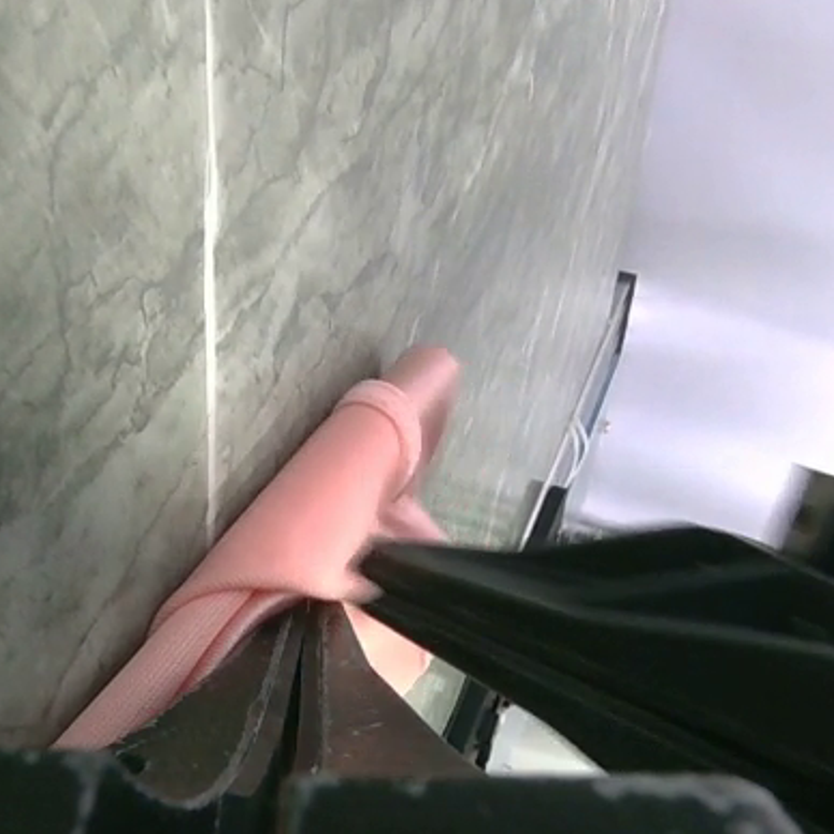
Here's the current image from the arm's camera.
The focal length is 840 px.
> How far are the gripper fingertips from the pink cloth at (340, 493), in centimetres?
The pink cloth at (340, 493) is 2.3 centimetres away.
